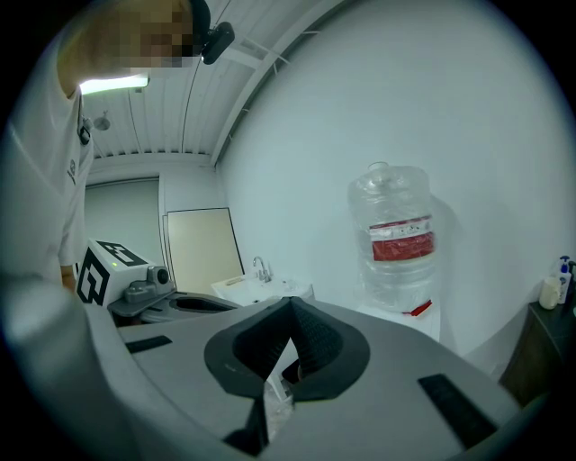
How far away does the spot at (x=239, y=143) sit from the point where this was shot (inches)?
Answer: Approximately 58.9 inches.
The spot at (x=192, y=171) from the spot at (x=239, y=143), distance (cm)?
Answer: Approximately 116.9 centimetres.
